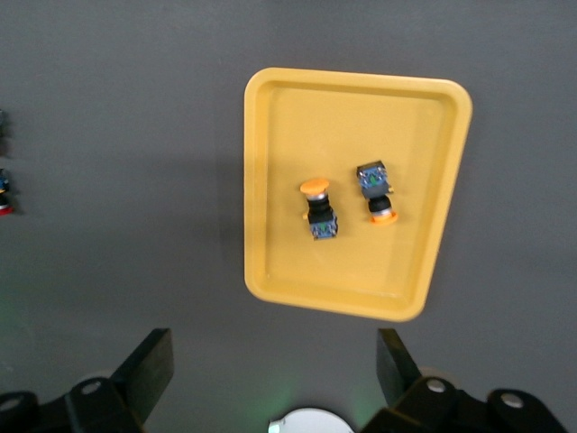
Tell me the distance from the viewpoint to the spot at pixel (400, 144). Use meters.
0.448
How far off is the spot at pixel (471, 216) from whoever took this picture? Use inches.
18.4
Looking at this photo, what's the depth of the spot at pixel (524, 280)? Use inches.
19.1
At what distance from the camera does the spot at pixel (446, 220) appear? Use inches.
18.7
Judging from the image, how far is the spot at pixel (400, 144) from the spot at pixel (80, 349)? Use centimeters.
73.4
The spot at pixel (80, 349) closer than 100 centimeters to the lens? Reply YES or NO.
YES
